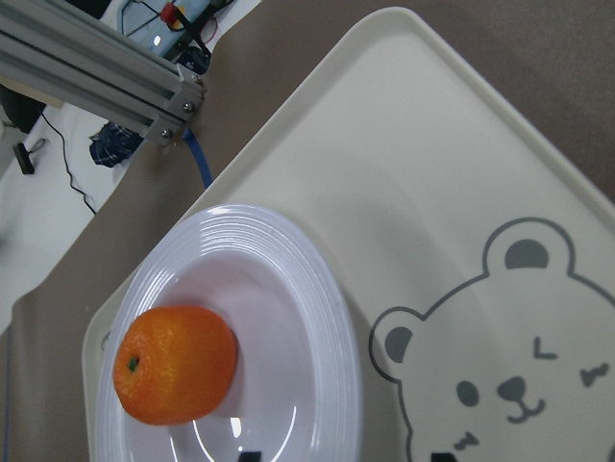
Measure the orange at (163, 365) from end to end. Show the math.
True span ≈ 6.8 cm
Edges: (114, 365), (235, 365)
Span in the image = 235 − 114 = 121 px
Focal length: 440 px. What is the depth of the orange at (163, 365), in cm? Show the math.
Distance = focal length × true span / span in the image = 440 × 6.8 / 121 = 24.7 cm
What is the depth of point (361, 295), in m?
0.234
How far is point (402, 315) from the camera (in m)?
0.217
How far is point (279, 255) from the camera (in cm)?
23.7
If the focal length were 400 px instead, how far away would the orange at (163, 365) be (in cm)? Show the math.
Distance = focal length × true span / span in the image = 400 × 6.8 / 121 = 22.5 cm
